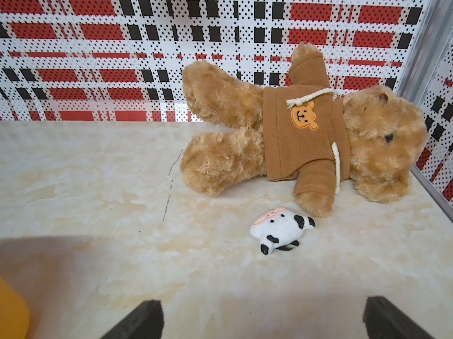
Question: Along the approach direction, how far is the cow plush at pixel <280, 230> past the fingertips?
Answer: 128 mm

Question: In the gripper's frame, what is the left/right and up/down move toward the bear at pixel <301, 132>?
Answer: right by 48 mm / up by 27 mm

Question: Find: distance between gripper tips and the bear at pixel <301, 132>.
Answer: 212 mm

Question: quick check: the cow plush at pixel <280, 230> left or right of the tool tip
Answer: right

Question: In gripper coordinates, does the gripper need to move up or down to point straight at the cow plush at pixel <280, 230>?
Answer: down

